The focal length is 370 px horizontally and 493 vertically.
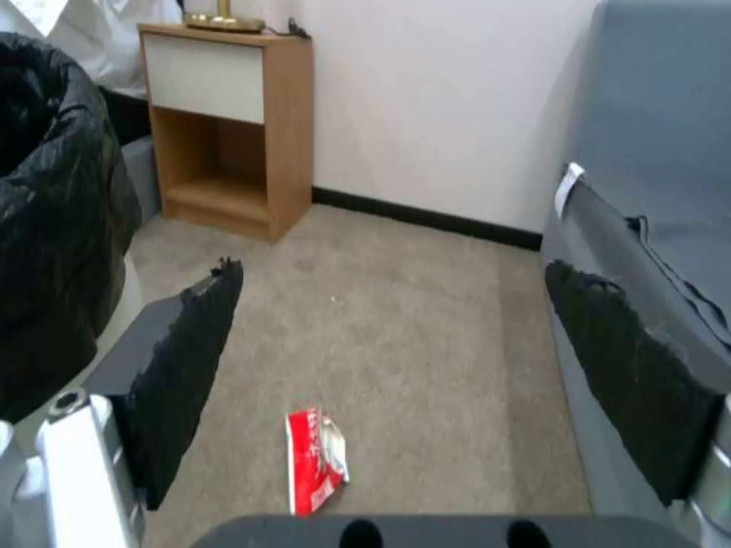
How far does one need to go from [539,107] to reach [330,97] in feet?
2.23

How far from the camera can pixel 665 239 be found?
0.51m

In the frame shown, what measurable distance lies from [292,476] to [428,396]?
0.30 m

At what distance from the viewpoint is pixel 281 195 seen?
1.17 m

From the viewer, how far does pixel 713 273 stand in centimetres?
43.7

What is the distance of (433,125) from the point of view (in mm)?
1235

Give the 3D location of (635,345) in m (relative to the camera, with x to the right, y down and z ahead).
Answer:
(0.065, 0.013, 0.089)

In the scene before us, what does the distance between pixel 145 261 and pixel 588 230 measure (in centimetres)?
109.0

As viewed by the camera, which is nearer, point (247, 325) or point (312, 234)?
point (247, 325)

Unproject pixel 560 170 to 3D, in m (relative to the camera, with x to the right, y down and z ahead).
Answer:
(0.614, -0.243, 1.170)

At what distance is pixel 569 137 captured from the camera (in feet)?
3.46

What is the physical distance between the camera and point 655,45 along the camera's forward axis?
0.89 metres

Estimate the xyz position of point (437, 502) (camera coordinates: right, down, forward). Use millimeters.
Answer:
(112, 269, 577)

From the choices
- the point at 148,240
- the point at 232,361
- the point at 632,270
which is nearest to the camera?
the point at 632,270

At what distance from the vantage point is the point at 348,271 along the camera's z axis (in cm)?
107.6

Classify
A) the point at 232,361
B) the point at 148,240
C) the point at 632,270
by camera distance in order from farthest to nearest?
1. the point at 148,240
2. the point at 232,361
3. the point at 632,270

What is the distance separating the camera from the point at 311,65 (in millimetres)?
1259

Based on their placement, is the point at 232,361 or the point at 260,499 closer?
the point at 260,499

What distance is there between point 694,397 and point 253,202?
1.23 metres

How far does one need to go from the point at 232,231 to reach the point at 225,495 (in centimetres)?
75.4

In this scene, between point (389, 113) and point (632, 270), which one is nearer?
point (632, 270)

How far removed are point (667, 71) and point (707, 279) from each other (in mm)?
673

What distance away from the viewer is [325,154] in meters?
1.37
